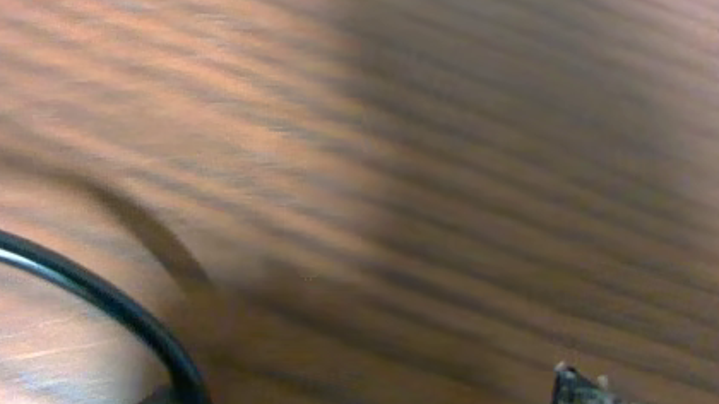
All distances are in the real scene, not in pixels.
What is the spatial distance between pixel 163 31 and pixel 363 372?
0.075 meters

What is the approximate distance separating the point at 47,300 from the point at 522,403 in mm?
90

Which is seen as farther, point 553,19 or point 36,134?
point 553,19

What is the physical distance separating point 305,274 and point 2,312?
2.06 inches

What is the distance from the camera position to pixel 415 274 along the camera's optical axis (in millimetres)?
108

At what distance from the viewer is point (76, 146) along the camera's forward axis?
0.331 ft

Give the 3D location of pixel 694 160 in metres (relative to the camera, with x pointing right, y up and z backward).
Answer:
(0.075, 0.009, -0.125)

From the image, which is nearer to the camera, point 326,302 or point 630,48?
point 326,302

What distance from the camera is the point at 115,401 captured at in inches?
3.68

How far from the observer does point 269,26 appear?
0.112m

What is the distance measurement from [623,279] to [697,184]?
2.9 centimetres

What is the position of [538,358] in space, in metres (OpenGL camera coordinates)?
(0.036, -0.031, -0.109)

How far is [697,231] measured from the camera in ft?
0.398

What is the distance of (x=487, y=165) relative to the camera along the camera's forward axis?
115 millimetres

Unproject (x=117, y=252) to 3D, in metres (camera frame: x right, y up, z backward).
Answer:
(-0.043, -0.009, -0.098)

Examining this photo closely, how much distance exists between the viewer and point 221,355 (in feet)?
0.322

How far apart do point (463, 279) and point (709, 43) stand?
84mm

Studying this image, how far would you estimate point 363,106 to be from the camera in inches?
4.43

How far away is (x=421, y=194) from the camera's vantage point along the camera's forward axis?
0.111 metres
